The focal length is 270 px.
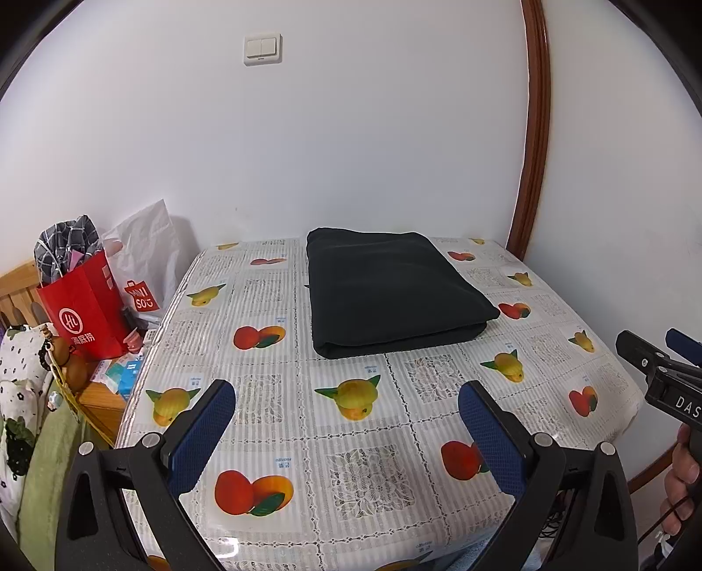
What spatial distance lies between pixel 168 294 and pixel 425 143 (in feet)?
2.487

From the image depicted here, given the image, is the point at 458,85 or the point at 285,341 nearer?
the point at 285,341

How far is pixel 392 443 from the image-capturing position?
263mm

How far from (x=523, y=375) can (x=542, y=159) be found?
694mm

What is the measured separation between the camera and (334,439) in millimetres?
267

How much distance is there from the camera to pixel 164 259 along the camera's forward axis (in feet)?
1.797

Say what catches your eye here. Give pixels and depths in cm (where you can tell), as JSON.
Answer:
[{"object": "red paper bag", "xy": [85, 307]}, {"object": "white shopping bag", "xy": [139, 258], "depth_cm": 48.9}, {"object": "table", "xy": [394, 443], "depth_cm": 26.3}]

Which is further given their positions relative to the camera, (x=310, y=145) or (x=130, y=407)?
(x=310, y=145)

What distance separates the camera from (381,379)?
1.106 feet

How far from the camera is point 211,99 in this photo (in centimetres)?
43.1

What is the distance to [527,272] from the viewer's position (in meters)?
0.614

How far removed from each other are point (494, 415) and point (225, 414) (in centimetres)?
10.3

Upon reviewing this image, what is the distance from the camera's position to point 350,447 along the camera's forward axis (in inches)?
10.20

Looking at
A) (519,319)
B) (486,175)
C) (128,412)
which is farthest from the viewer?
(486,175)

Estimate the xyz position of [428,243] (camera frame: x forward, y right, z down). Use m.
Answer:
(0.516, 0.163, -0.122)

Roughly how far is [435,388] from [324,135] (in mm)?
576

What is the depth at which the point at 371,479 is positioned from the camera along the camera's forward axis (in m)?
0.229

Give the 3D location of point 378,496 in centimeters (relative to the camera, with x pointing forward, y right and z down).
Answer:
(21.3, 3.1, 18.6)
